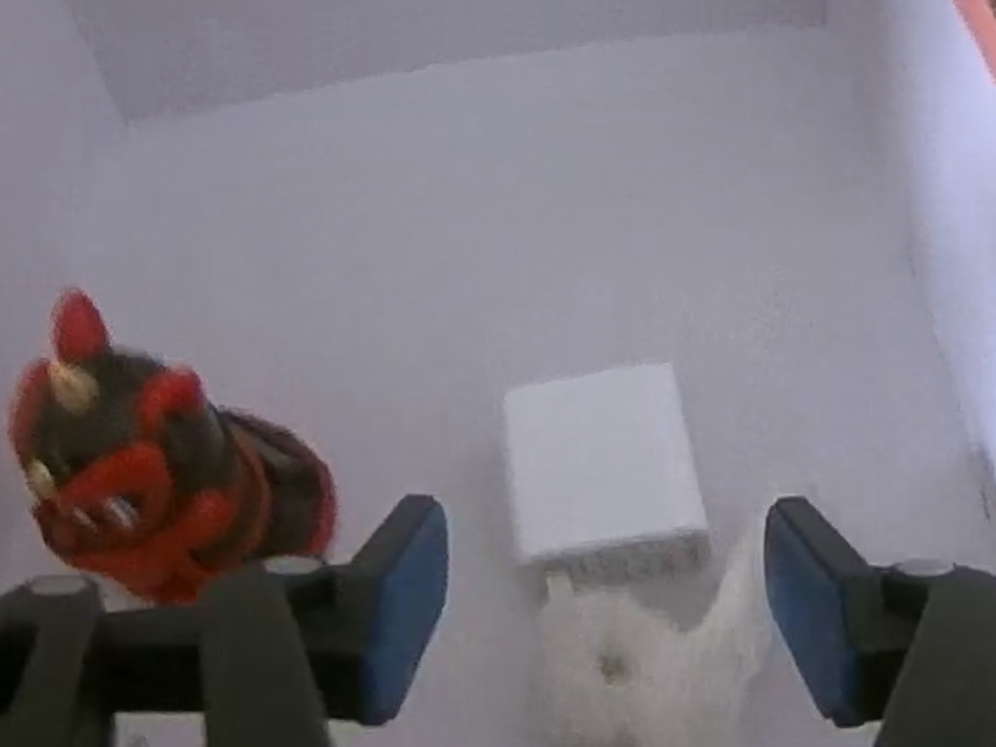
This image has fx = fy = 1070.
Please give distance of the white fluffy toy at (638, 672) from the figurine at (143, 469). 4.8 inches.
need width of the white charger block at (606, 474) 1.8 inches.
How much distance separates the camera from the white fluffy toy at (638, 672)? 9.2 inches.
